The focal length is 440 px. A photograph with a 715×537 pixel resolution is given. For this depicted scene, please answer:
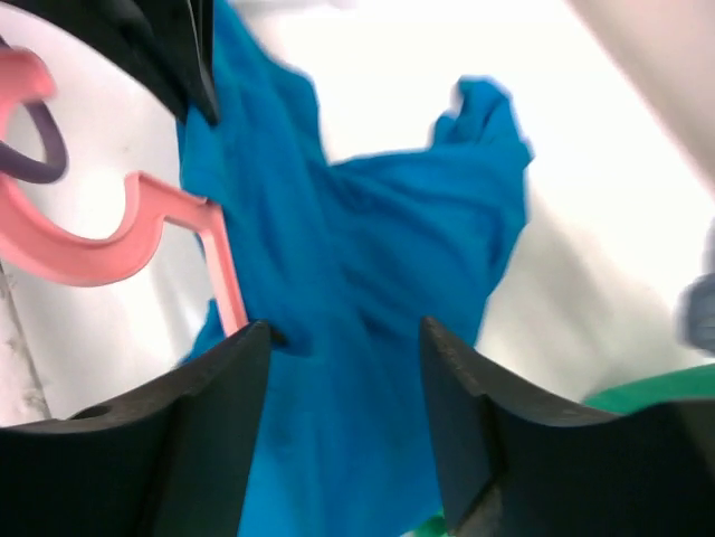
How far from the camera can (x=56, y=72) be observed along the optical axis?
40.0 cm

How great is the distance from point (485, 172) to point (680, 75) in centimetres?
34.2

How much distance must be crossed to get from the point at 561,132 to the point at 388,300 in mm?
318

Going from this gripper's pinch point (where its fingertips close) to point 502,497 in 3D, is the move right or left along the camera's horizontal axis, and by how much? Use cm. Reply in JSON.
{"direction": "right", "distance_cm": 2.7}

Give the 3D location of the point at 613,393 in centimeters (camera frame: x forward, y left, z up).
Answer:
(39.2, -22.8, -10.9)

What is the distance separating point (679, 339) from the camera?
44.3cm

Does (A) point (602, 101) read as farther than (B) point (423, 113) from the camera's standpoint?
Yes

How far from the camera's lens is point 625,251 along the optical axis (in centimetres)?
46.5

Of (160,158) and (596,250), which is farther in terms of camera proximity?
(596,250)

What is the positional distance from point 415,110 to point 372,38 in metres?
0.103

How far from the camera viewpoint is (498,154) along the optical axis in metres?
0.408

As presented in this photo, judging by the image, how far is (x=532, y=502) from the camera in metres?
0.059

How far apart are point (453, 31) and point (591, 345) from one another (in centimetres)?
38.8

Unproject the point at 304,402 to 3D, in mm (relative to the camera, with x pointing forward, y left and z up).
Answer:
(305, 38, -90)

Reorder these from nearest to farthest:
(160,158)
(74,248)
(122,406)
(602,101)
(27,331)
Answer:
(122,406) < (74,248) < (27,331) < (160,158) < (602,101)

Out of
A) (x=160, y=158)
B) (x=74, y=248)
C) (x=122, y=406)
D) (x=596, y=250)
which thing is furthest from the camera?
(x=596, y=250)

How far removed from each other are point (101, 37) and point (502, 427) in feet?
0.680

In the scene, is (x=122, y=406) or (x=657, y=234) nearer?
(x=122, y=406)

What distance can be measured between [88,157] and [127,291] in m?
0.130

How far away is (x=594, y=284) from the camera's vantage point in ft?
1.451

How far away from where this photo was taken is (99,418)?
0.069 metres

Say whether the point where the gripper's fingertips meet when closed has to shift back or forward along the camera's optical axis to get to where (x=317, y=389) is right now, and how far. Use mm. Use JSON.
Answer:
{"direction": "forward", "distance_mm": 163}

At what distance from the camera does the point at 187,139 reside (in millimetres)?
234

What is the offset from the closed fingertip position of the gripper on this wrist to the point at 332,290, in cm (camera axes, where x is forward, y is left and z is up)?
(18.8, 1.6, 0.5)

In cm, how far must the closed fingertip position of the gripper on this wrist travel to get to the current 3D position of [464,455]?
6.8

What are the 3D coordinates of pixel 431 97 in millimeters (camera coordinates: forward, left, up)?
(482, -79, 190)

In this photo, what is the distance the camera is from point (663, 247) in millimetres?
478
